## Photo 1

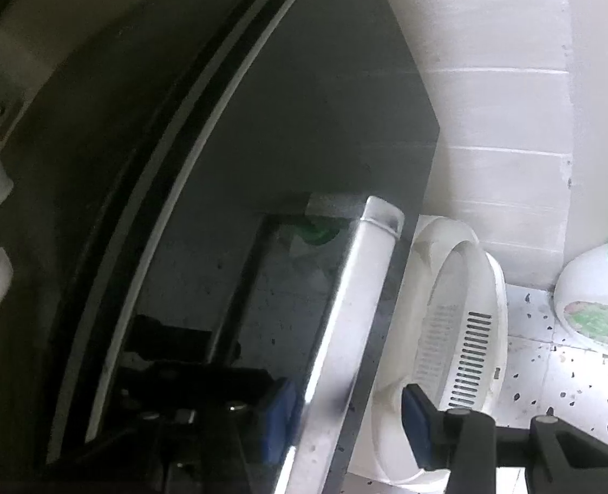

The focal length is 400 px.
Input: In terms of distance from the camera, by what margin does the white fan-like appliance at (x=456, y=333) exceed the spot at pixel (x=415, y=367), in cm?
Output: 11.3
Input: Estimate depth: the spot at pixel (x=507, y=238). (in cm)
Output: 46.1
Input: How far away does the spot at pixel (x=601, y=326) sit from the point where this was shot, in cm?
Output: 40.6
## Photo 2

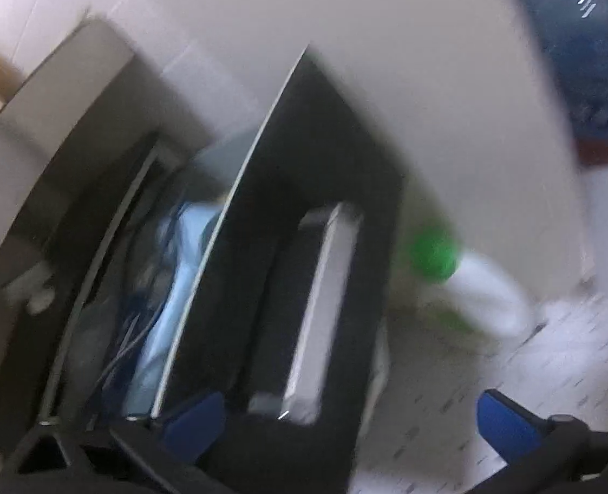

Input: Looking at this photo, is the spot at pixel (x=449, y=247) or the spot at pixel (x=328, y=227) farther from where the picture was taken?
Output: spot at pixel (x=449, y=247)
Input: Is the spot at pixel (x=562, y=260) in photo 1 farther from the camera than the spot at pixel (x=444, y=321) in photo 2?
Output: no
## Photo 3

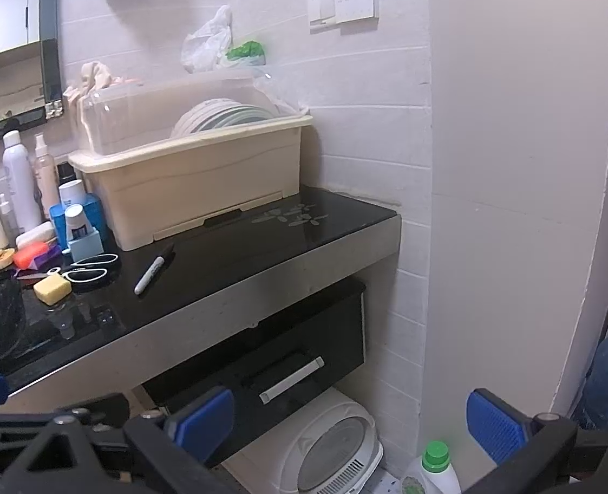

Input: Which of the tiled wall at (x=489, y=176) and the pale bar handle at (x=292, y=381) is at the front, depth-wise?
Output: tiled wall
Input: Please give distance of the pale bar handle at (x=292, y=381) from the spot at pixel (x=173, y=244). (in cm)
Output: 30.3
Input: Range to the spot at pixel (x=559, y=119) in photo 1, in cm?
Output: 26.4
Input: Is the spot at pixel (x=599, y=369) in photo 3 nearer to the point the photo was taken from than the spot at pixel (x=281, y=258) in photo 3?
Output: no
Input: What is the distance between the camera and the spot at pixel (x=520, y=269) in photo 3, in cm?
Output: 53.3
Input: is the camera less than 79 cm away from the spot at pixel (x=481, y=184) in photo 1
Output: yes
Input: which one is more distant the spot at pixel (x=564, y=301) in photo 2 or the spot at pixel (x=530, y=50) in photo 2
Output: spot at pixel (x=564, y=301) in photo 2
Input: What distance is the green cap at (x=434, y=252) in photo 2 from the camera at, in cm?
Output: 49.9
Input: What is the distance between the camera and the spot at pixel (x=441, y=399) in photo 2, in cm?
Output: 64.4
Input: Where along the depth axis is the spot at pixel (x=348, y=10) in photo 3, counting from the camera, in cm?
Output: 61.7
